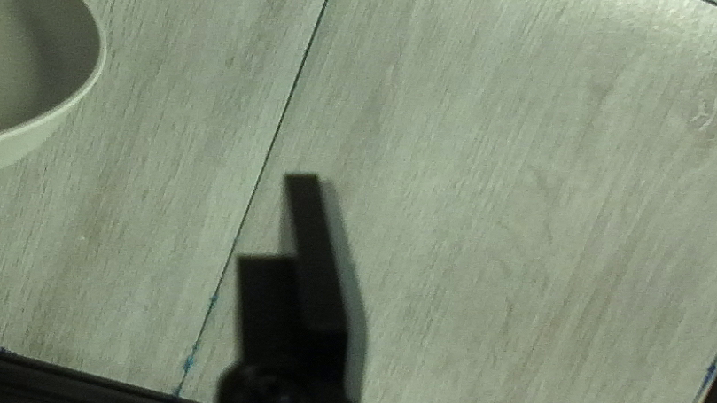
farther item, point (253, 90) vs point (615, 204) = point (615, 204)
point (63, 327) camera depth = 48.2 centimeters
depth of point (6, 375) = 47.5 centimeters
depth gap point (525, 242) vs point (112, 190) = 7.9 centimeters
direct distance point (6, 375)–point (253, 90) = 19.5 centimeters
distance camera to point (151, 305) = 49.4 centimeters
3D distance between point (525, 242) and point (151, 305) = 21.0 centimeters
